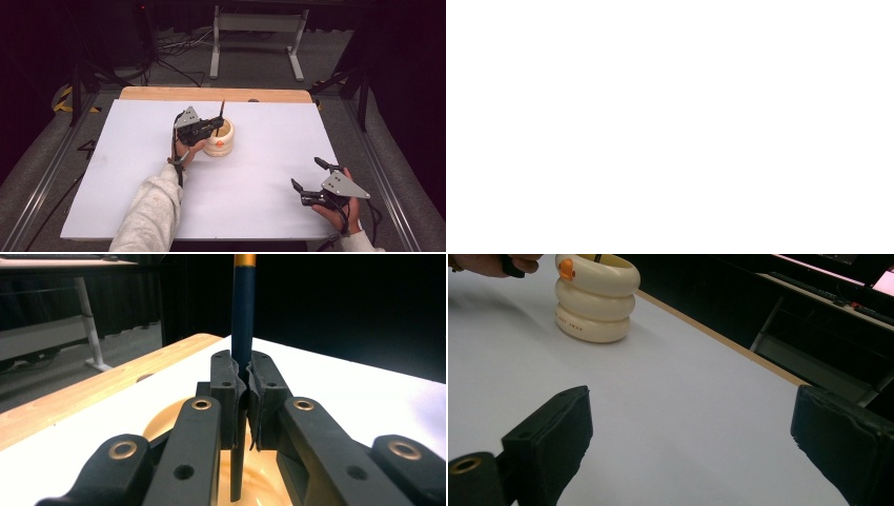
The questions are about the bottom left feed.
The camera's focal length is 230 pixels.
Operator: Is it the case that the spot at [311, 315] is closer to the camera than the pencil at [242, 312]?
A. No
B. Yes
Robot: A. No
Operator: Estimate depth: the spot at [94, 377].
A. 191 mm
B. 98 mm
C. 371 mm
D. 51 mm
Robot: C. 371 mm
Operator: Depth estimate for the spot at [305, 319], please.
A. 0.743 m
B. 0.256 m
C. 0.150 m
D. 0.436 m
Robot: A. 0.743 m
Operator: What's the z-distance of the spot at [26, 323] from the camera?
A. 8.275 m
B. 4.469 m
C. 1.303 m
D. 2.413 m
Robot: C. 1.303 m
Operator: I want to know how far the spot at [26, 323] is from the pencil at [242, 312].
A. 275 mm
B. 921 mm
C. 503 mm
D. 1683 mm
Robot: D. 1683 mm
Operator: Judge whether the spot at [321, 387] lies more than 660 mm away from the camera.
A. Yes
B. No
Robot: B. No
